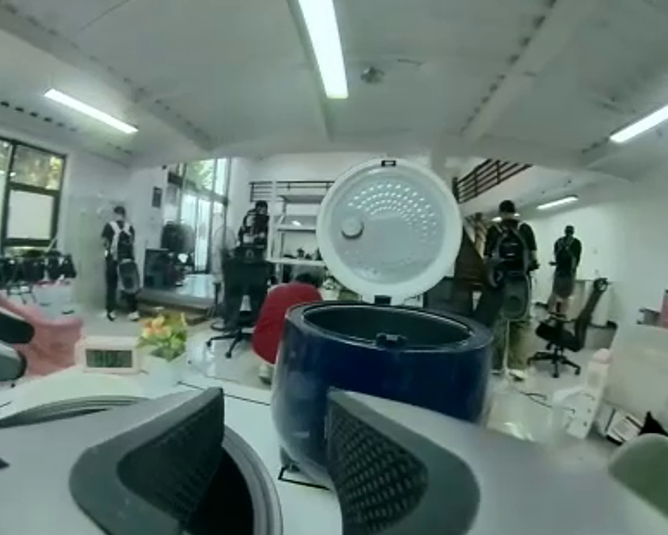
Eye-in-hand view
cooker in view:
yes
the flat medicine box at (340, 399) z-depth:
not visible
